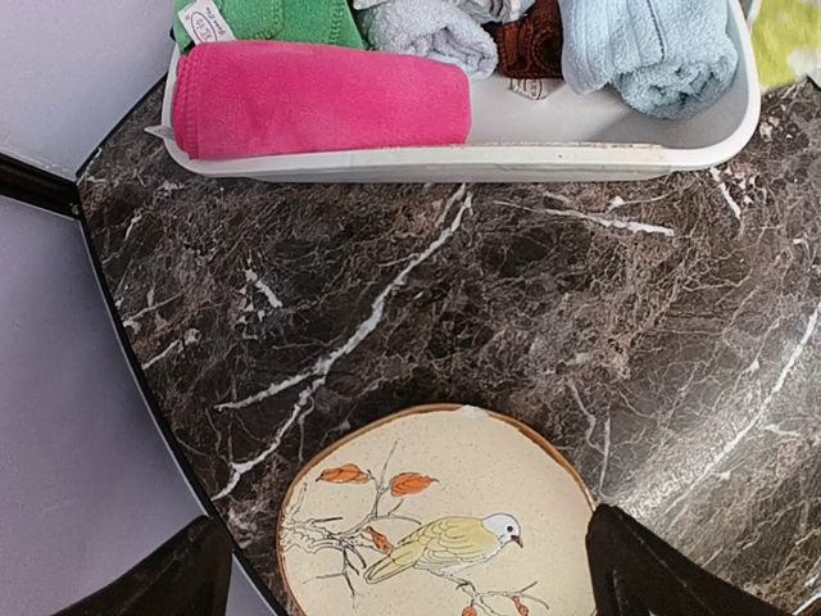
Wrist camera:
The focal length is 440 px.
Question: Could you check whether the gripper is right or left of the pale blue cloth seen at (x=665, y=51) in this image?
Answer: left

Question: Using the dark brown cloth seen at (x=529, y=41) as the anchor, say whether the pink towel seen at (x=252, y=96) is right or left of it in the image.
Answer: left

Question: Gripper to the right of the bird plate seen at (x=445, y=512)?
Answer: no

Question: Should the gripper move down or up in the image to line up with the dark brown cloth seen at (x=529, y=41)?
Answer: up

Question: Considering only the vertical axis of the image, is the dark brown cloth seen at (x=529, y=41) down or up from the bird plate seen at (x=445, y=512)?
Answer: up

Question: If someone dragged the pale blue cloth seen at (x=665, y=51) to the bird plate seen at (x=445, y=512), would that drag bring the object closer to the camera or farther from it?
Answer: farther

